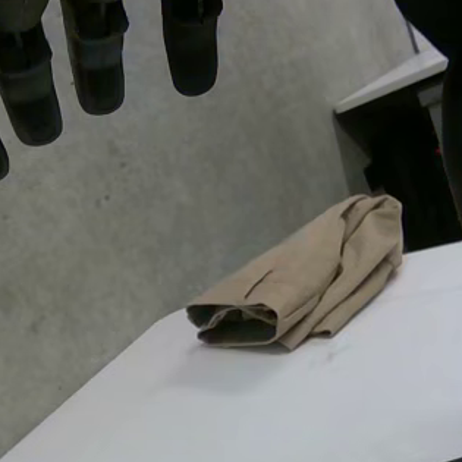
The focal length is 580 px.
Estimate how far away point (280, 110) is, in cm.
140.0
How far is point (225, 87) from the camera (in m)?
1.219
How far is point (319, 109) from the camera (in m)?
1.573
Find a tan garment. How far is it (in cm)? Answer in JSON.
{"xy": [304, 289], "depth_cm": 58.0}
